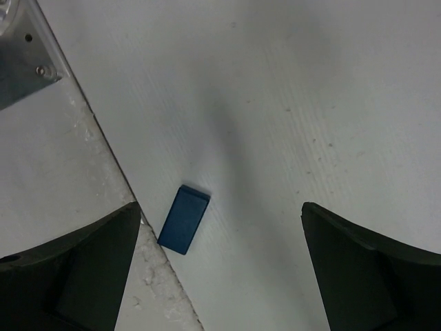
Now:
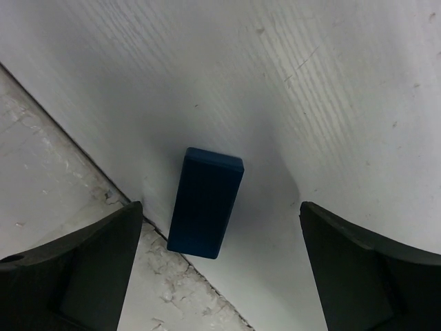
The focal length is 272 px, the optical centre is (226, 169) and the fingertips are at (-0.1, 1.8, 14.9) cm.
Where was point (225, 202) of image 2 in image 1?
[196, 217]
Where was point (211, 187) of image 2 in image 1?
[190, 207]
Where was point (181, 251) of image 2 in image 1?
[165, 245]
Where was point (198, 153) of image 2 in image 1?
[186, 187]
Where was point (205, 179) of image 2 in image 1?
[187, 201]
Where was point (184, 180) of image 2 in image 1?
[175, 201]
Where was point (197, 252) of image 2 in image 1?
[174, 248]
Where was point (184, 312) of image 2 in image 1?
[156, 296]
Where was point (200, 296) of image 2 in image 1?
[169, 285]
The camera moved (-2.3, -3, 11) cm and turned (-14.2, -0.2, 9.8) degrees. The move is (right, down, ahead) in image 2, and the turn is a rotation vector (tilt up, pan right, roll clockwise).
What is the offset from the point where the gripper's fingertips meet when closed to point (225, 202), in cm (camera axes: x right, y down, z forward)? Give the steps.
Same point in image 1: (196, 217)
Lens distortion: small
Corrected for the turn = (196, 217) rotated by (14.2, 0.2, -9.8) degrees = (200, 154)
Disparity in y = 154 - 202 = -48 px
Pixels from centre = 154 - 169 = -15 px
Depth = (focal length · move down - pixels from centre · move ahead) / disparity = (272 · (-3) - (-15) · 11) / (-48) = (-816 - (-165)) / (-48) = -651 / (-48) = 13.6 cm
Right of the camera = (x - centre x) · depth / focal length = (225 - 226) · 13.6 / 272 = 0.0 cm
Down from the camera = (y - centre y) · depth / focal length = (202 - 169) · 13.6 / 272 = 1.7 cm
Offset = (right, down, depth) - fingertips = (0.0, 1.7, 13.6) - (-0.1, 1.8, 14.9) = (0.1, -0.1, -1.3) cm
Between the fingers? maybe
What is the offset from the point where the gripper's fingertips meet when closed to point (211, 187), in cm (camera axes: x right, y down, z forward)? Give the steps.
Same point in image 1: (190, 207)
Lens distortion: small
Corrected for the turn = (190, 207) rotated by (14.2, 0.2, -9.8) degrees = (192, 145)
Disparity in y = 145 - 187 = -42 px
Pixels from centre = 145 - 169 = -24 px
Depth = (focal length · move down - pixels from centre · move ahead) / disparity = (272 · (-3) - (-24) · 11) / (-42) = (-816 - (-264)) / (-42) = -552 / (-42) = 13.1 cm
Right of the camera = (x - centre x) · depth / focal length = (211 - 226) · 13.1 / 272 = -0.7 cm
Down from the camera = (y - centre y) · depth / focal length = (187 - 169) · 13.1 / 272 = 0.9 cm
Offset = (right, down, depth) - fingertips = (-0.7, 0.9, 13.1) - (-0.1, 1.8, 14.9) = (-0.6, -0.9, -1.8) cm
Between the fingers? no
